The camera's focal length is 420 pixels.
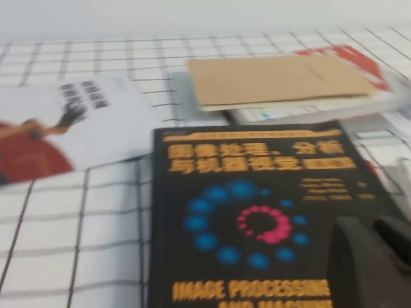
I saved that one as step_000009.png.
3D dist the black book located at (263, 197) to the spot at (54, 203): 18 centimetres
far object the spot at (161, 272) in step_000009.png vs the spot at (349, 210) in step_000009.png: the spot at (349, 210) in step_000009.png
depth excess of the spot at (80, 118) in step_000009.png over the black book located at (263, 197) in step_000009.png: 16 centimetres
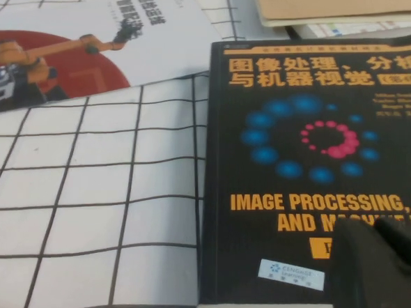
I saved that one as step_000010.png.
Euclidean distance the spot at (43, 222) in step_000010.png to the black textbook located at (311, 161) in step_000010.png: 18 centimetres
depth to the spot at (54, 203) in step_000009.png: 37 centimetres
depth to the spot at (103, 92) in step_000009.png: 56 centimetres
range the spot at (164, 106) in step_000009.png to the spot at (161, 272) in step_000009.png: 29 centimetres
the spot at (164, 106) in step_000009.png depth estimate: 53 centimetres
